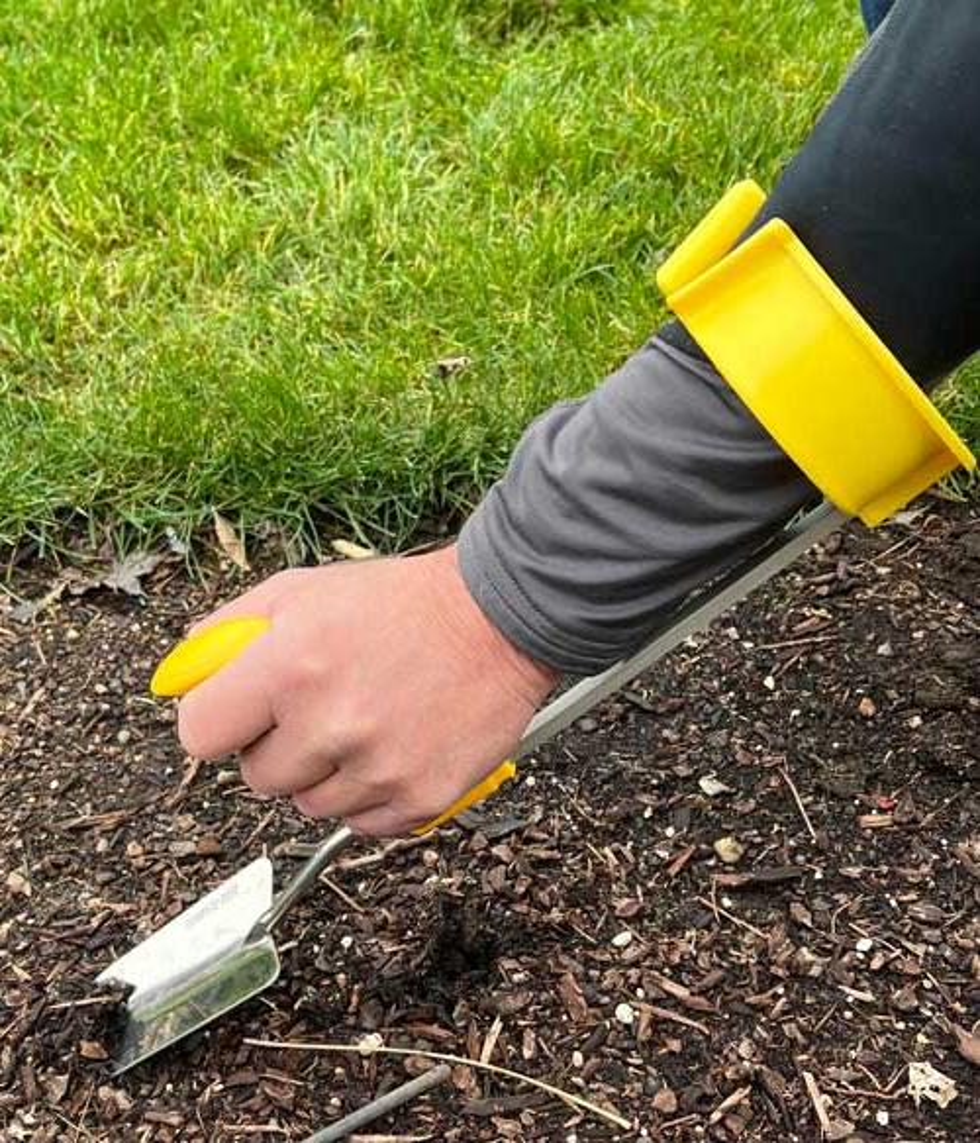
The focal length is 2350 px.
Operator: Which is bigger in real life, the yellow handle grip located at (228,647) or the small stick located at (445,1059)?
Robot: The small stick.
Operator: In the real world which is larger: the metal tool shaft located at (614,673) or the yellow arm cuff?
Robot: The metal tool shaft.
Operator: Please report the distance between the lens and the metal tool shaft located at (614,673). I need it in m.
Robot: 1.25 metres.
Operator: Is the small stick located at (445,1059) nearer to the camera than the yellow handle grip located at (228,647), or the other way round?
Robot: The yellow handle grip.
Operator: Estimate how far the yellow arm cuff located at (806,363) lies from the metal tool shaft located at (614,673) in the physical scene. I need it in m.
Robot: 0.23 metres.
